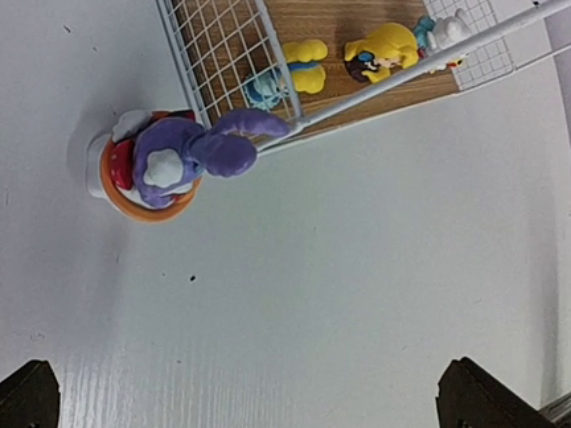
(1) What is the depth gap between the gripper fingertips and the purple long-eared bunny, along the approach direction only? Answer in cm.
Solution: I'd say 9.3 cm.
(2) How far laterally do the gripper fingers have to travel to be aligned with the purple long-eared bunny? Answer in cm.
Solution: Probably 2.8 cm to the left.
(3) For the gripper to line up with the purple long-eared bunny, what vertical move in the end effector's frame is needed? Answer in cm.
Solution: Estimate: 2.0 cm up.
